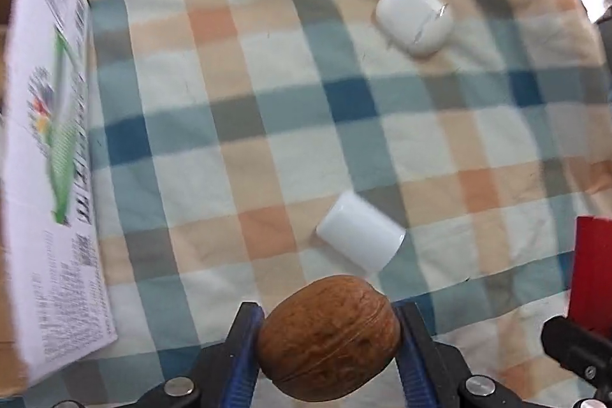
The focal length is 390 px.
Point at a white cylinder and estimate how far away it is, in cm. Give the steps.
Location: (360, 239)
Edges: (328, 209), (393, 257)
Apparent size = √((393 − 328)² + (257 − 209)²) = 81 px
True size ≈ 4.6 cm
Depth = focal length × true size ÷ apparent size = 390 × 4.6 ÷ 81 = 22.1 cm
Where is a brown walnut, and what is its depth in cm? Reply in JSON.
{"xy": [330, 347], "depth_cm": 9.7}
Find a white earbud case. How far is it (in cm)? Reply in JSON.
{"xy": [414, 17], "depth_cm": 24.1}
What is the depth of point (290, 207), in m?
0.235
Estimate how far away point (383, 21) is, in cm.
24.8
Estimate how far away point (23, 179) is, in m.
0.132
